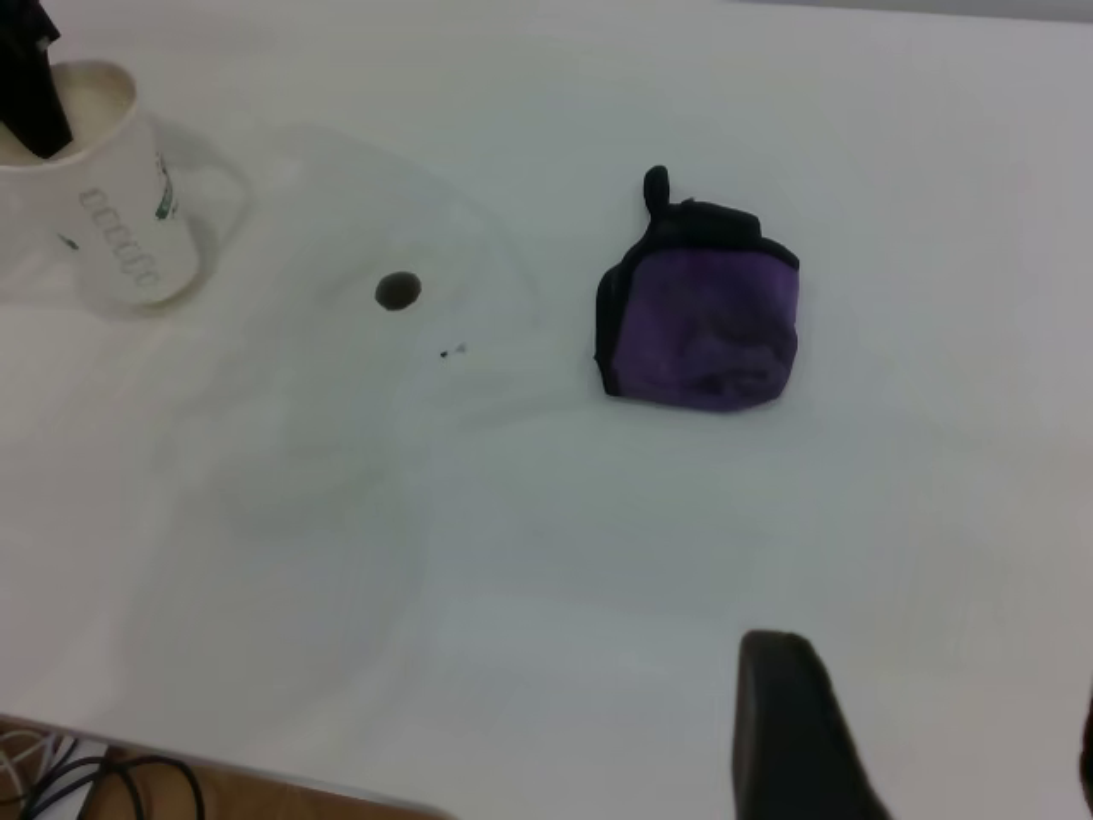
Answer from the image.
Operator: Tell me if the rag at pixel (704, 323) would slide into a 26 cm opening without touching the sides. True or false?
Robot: True.
